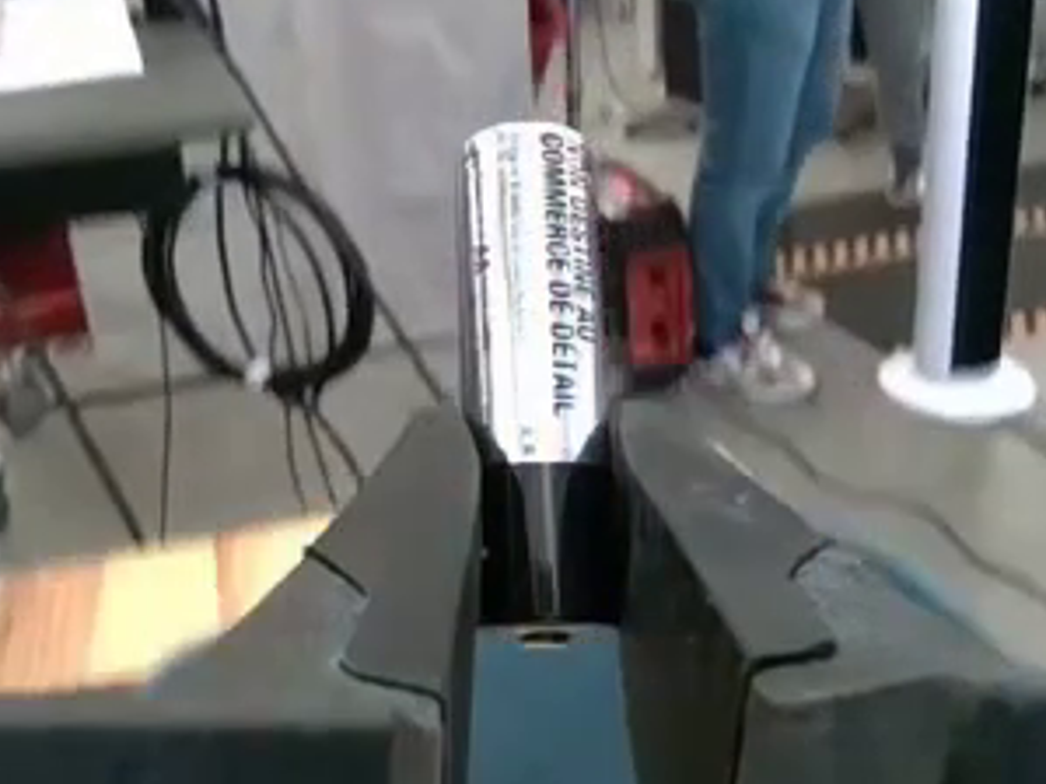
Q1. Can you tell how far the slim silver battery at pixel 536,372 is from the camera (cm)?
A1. In camera coordinates, the slim silver battery at pixel 536,372 has a depth of 10.7 cm.

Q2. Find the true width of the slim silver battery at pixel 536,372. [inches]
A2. The slim silver battery at pixel 536,372 is approximately 0.5 in in width.

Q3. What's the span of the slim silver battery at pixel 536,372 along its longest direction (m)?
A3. The longest measurement of the slim silver battery at pixel 536,372 is around 0.050 m.

